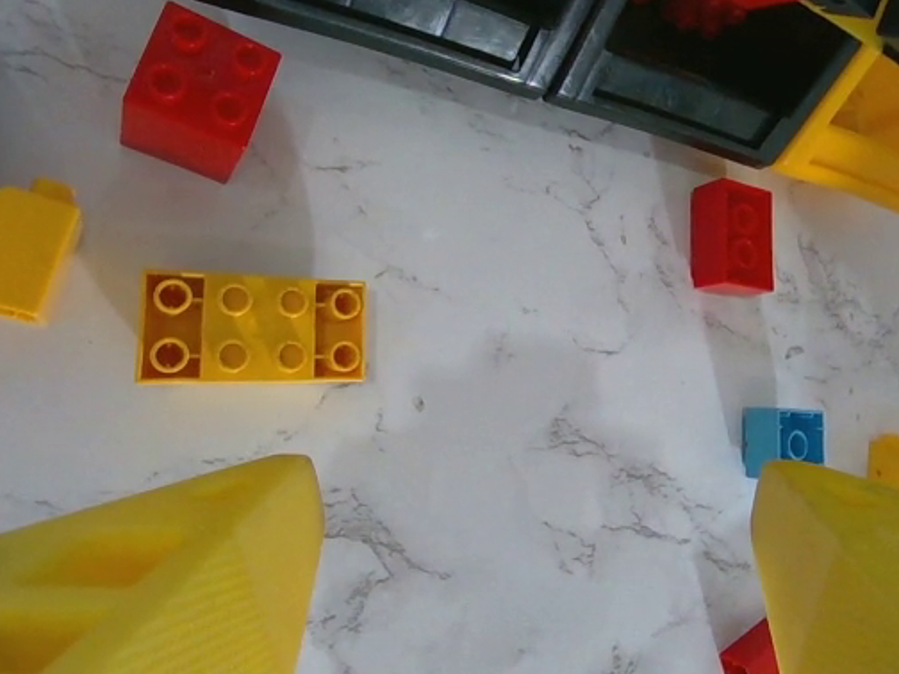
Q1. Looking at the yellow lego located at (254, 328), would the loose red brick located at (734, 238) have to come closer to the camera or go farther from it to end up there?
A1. closer

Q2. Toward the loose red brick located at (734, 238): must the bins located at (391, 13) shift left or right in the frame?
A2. right

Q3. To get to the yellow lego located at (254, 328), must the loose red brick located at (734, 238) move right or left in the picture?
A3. left

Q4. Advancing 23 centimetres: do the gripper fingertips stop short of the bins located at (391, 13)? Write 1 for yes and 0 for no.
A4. 0

